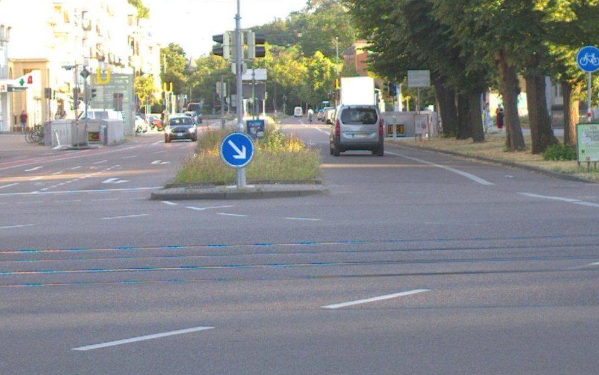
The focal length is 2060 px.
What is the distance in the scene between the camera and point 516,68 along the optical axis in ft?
230

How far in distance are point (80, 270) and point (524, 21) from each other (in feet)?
126

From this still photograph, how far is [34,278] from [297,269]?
244cm

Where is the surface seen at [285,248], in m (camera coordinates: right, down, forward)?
(-0.15, 0.65, 22.24)

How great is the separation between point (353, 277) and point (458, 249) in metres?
3.20

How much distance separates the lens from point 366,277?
18.3m

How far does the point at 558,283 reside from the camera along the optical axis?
56.6 ft

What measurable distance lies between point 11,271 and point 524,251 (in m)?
5.10

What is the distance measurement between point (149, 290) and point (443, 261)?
3391mm

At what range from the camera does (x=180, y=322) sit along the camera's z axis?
1483 centimetres

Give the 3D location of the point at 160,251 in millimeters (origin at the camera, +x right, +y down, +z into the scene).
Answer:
(-1489, 677, 22070)

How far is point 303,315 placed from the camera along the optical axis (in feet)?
50.0

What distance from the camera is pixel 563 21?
177ft

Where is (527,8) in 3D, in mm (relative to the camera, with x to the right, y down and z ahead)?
(6306, -4929, 57106)

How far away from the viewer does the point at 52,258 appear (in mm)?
21492

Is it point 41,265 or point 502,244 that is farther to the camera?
point 502,244

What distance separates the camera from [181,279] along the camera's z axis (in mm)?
18632

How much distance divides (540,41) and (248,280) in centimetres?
4070

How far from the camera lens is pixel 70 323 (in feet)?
48.5
